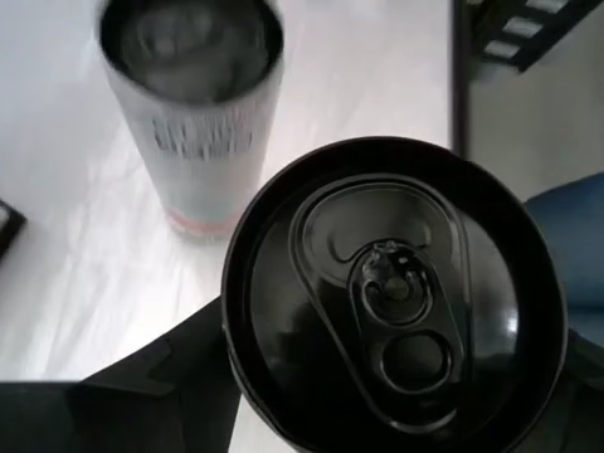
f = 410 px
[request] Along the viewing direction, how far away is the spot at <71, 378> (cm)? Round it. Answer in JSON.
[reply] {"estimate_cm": 23}
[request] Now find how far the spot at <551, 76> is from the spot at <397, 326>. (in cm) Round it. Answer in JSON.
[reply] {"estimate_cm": 173}
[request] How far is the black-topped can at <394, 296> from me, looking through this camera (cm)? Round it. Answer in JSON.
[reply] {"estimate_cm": 8}
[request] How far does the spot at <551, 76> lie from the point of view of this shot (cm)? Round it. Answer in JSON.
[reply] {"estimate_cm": 145}
